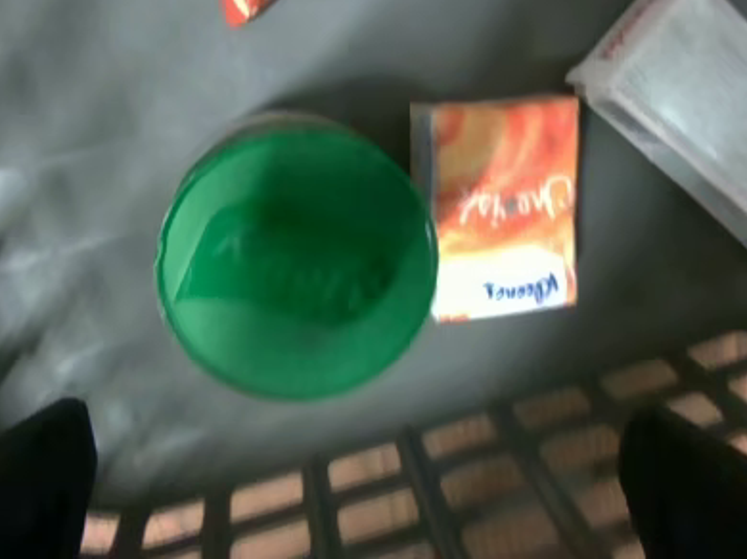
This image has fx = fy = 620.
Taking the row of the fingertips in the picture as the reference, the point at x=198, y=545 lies below it.
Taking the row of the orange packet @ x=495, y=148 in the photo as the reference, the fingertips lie below it.
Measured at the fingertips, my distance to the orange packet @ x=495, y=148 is 13.6 centimetres.
